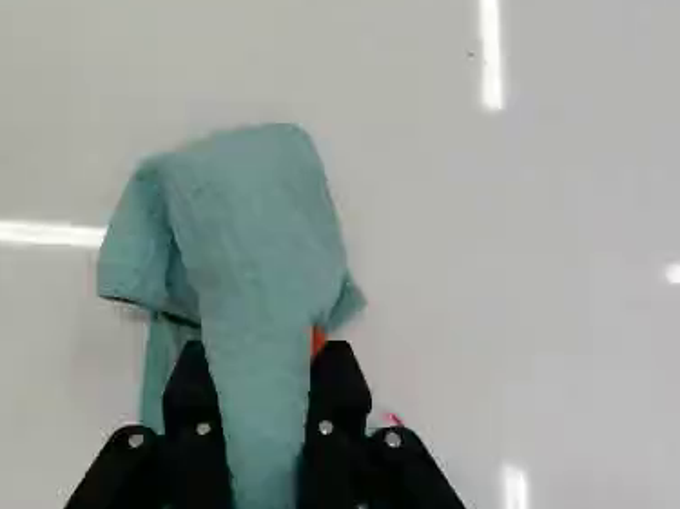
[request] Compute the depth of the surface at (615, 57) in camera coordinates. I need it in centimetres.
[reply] roughly 26.8 centimeters
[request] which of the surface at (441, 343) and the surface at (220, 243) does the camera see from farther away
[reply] the surface at (441, 343)
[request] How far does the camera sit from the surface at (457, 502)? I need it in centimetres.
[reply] roughly 11.3 centimeters
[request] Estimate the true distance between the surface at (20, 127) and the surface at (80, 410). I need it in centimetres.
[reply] roughly 13.7 centimeters
